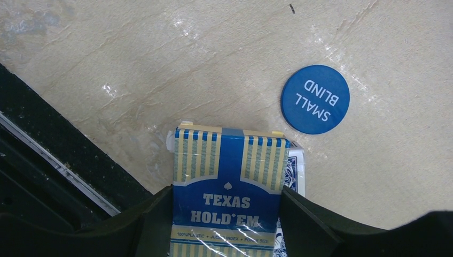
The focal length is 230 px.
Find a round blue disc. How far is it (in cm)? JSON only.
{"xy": [315, 93], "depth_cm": 16.3}
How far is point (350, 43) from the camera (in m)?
0.160
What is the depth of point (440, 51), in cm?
16.3
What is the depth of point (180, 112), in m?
0.166
